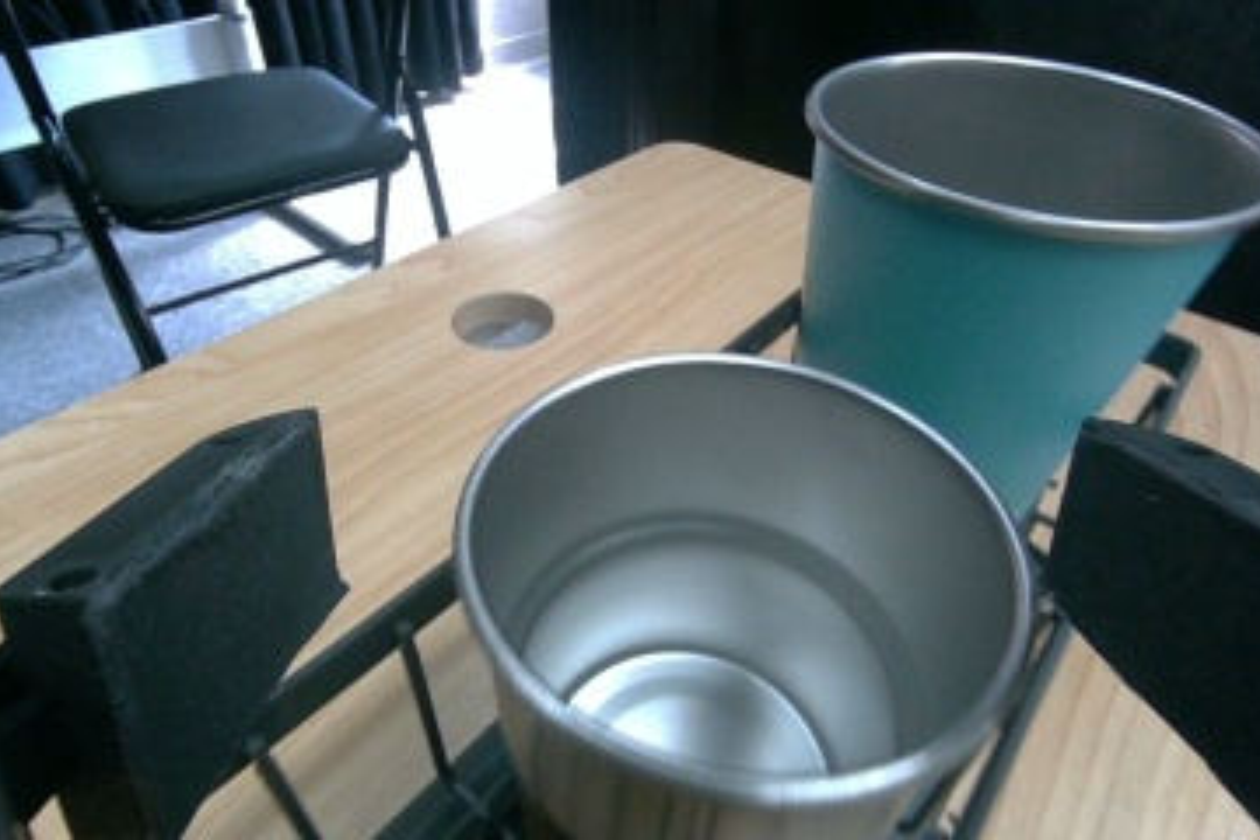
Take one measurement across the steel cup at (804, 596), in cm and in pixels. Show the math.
Actual span ≈ 6.6 cm
Opposite edges: (463, 596), (1030, 596)
Span in the image = 1030 - 463 = 567 px
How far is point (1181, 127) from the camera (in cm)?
15.6
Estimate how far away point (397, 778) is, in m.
0.206
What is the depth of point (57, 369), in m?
1.323
